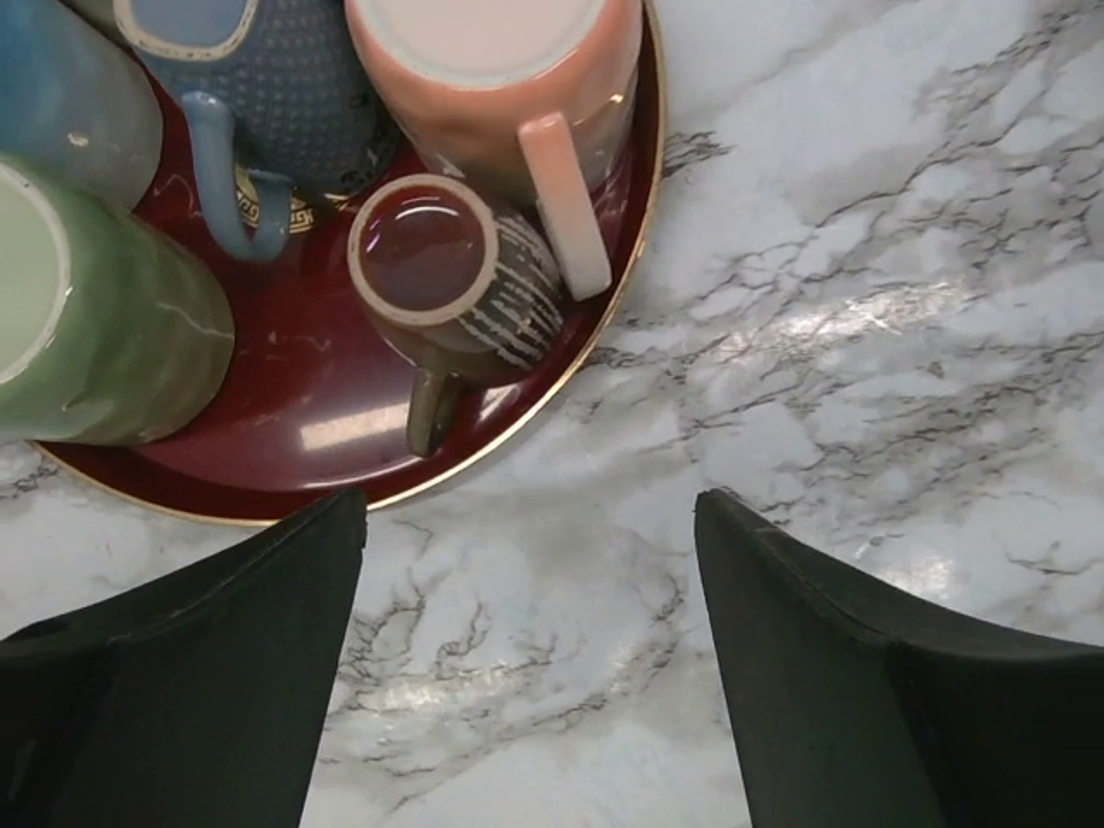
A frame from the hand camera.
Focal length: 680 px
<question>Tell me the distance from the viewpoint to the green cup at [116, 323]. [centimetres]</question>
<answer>About 19.9 cm.</answer>
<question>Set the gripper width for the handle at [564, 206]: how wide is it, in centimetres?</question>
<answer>That'd be about 1.5 cm.</answer>
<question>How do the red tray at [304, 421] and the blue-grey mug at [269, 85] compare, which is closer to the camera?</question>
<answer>The closer one is the blue-grey mug.</answer>
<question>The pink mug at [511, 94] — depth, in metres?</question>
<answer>I'd estimate 0.180 m.</answer>
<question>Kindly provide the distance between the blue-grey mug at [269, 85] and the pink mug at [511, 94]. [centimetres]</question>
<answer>It's about 7.6 cm.</answer>
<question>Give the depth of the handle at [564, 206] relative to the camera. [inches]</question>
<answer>That's 8.0 in.</answer>
